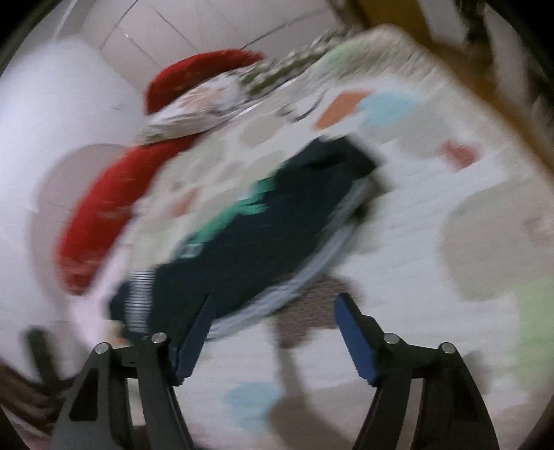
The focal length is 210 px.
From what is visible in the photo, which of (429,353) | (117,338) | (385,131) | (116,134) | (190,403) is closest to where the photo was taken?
(429,353)

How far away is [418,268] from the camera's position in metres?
0.134

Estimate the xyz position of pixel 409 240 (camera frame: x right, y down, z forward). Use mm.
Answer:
(111, 1, 149)

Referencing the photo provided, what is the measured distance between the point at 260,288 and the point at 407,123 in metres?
0.256

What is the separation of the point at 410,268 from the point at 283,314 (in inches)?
4.48

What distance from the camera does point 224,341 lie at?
0.198m

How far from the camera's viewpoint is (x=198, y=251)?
0.875 feet

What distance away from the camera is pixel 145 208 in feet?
1.970

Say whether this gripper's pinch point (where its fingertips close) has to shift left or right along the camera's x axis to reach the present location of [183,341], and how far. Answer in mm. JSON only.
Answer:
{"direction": "left", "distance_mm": 37}

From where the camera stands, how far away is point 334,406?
11.3cm

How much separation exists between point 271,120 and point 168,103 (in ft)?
1.837

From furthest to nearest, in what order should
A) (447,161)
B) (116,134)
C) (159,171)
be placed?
(116,134)
(159,171)
(447,161)

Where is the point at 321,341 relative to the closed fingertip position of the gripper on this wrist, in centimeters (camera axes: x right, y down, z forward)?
(3.6, 4.3, 2.0)

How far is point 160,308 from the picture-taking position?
251mm

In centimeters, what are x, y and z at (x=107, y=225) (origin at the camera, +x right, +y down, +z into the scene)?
(-66.0, -5.3, 65.5)

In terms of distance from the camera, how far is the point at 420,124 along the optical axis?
18.4 cm

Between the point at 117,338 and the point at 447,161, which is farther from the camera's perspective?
the point at 117,338

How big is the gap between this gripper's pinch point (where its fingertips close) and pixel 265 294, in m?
0.054

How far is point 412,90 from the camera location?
21.1cm

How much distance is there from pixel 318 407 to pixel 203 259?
0.203 metres

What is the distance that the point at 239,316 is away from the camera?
19.7 cm

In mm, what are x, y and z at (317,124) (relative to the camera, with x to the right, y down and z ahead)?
(70, -182, 302)

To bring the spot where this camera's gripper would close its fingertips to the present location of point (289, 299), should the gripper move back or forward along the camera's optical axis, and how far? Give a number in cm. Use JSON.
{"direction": "forward", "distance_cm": 5.2}

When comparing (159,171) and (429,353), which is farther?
(159,171)

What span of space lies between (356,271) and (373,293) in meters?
0.024

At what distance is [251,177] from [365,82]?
0.281m

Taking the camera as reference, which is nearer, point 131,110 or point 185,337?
point 185,337
